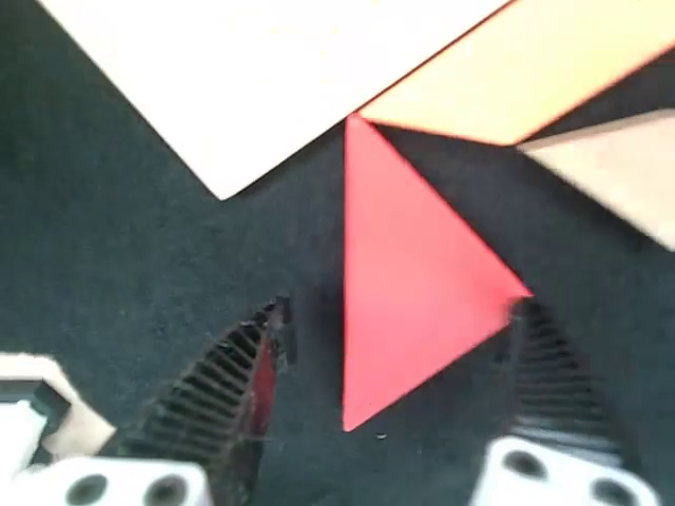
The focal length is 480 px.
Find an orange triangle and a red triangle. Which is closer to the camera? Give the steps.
Orange triangle: at (540, 57), depth ≈ 10.3 cm
Red triangle: at (429, 292), depth ≈ 12.8 cm
Comparison: 10.3 < 12.8
Closer to the camera: orange triangle
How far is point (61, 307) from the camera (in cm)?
13.1
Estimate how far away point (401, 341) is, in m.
0.135
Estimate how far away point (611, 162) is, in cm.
11.2
